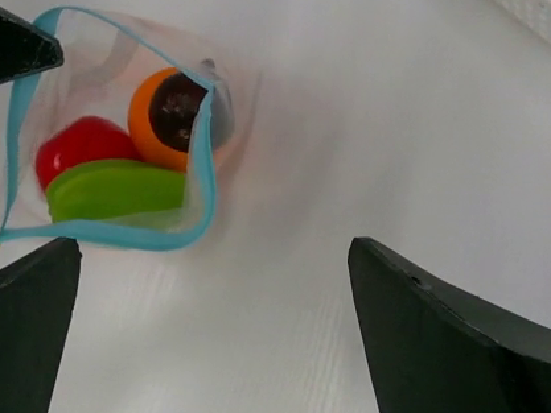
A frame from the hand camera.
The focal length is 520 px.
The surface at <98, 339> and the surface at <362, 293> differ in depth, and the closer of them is the surface at <362, 293>.
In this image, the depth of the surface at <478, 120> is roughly 364 mm.
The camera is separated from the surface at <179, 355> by 383 mm.
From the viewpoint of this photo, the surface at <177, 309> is 392 mm away.
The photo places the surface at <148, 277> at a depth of 406 mm.
